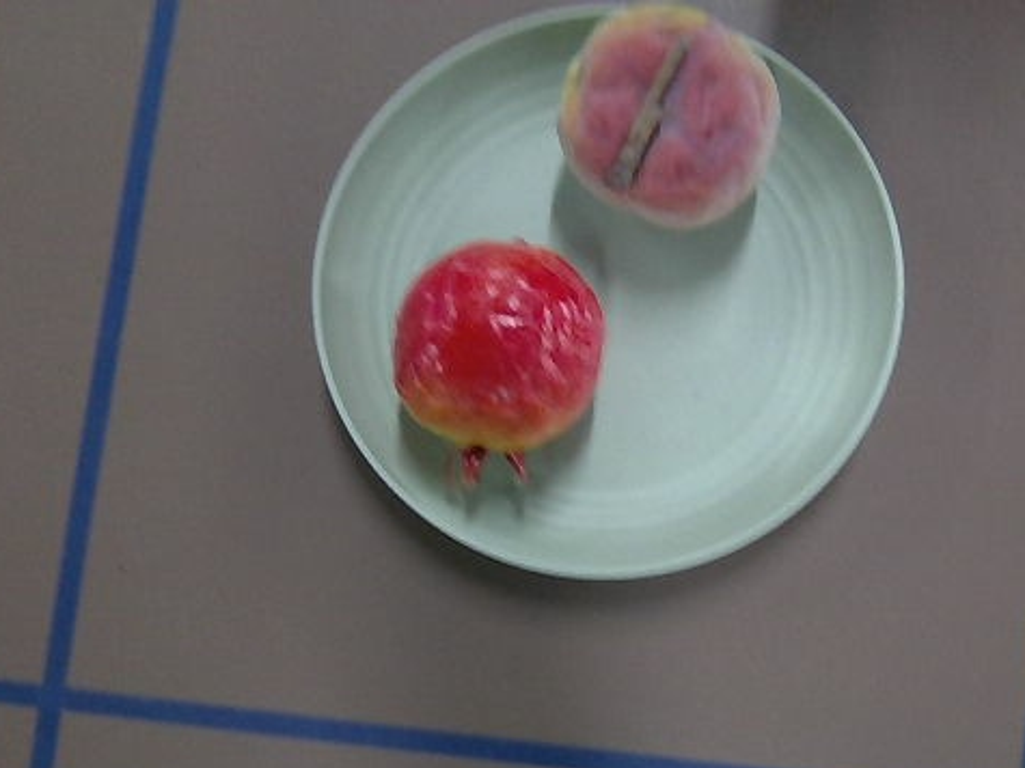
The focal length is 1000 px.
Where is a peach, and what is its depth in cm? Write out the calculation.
Pixel: (667, 98)
Endpoints: (569, 67), (768, 157)
Span in the image = √((768 − 569)² + (157 − 67)²) = 218 px
True span ≈ 7.8 cm
Depth = focal length × true span / span in the image = 1000 × 7.8 / 218 = 35.8 cm
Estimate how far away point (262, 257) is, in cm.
39.1
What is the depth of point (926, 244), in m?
0.375
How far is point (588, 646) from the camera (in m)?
0.391
